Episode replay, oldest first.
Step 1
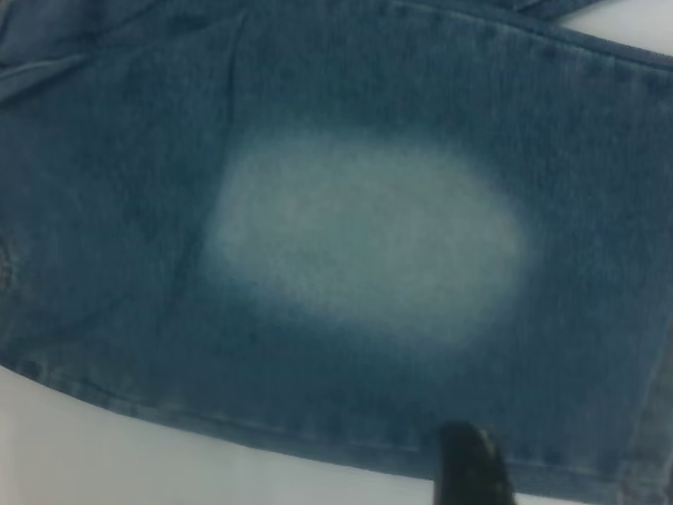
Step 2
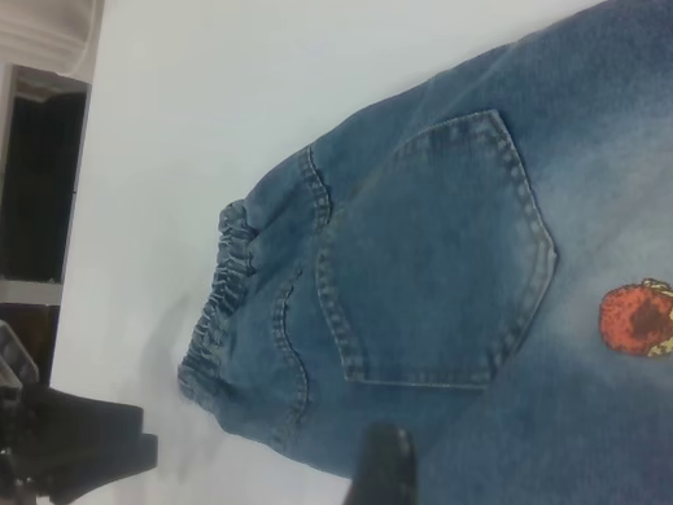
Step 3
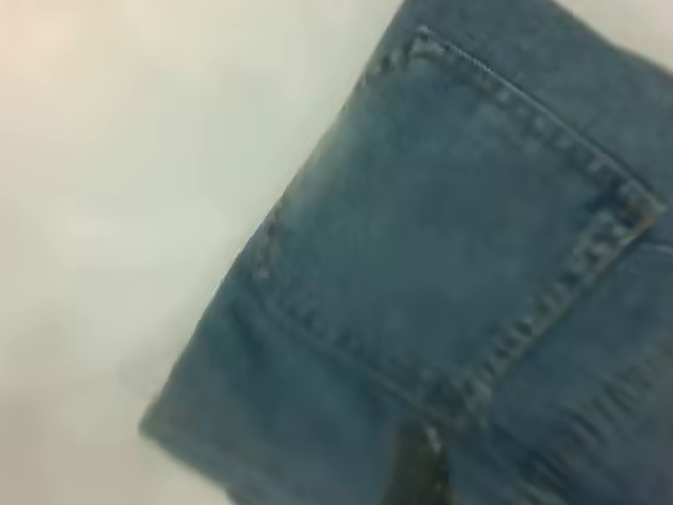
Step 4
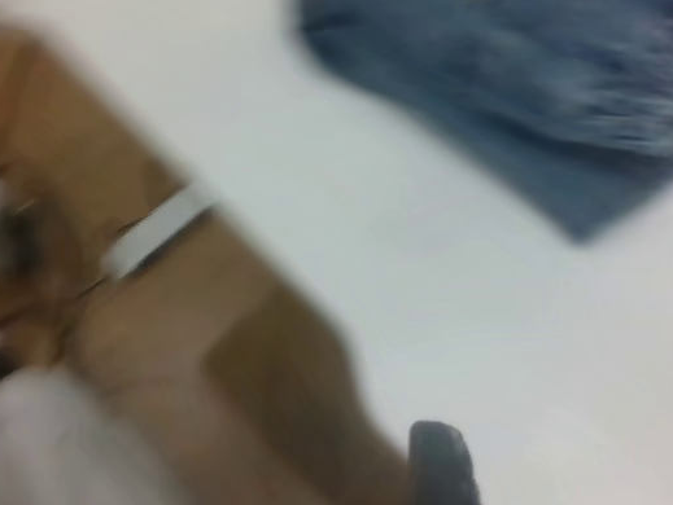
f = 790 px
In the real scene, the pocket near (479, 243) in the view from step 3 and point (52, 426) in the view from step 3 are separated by 202 millimetres, point to point.
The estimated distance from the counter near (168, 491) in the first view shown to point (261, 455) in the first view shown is 56 millimetres.
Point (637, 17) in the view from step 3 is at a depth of 300 millimetres.
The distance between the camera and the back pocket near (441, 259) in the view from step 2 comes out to 374 millimetres.
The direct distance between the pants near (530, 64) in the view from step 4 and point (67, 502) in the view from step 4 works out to 351 millimetres.
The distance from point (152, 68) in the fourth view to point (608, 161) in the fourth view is 283 millimetres.
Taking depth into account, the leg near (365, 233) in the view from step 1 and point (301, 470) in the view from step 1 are 118 millimetres apart.
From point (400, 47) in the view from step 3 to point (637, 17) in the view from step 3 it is 88 millimetres.
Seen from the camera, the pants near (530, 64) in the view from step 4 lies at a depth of 468 millimetres.
